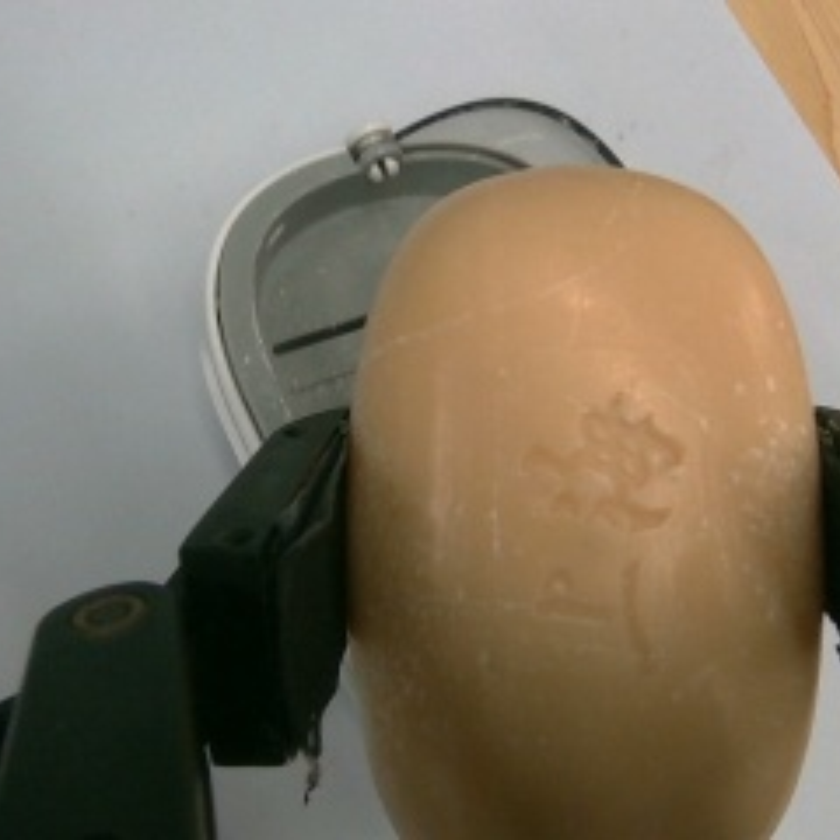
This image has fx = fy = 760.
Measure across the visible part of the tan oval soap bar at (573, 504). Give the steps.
True span ~ 5.2 cm
Edge pixels: (351, 504), (817, 504)
Apparent span = 817 - 351 = 466 px
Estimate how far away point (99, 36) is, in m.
0.19
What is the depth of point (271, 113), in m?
0.19
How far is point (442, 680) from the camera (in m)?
0.08
